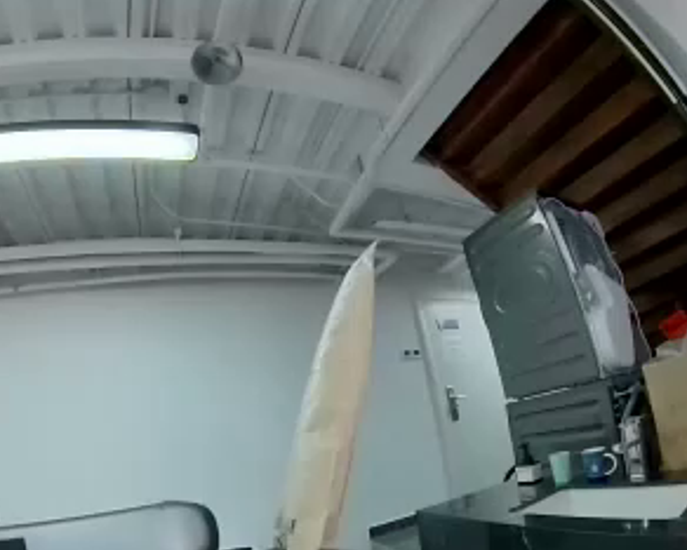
What is the range offset of the surface at (234, 353) behind the surface at (130, 405)? In m, please.
0.49 metres

whats closer to the camera the surface at (48, 398) or the surface at (410, 252)
the surface at (48, 398)

What distance is the surface at (431, 208) from the camera at? In m, please.
2.86 metres

Quick one: depth of the surface at (311, 203)? In m, please.
2.80 metres

Find the distance between the surface at (142, 341) and the camera. In m, please.
2.28 metres

Can you measure the surface at (234, 353) to the surface at (48, 398)? In m, please.
1.37 metres

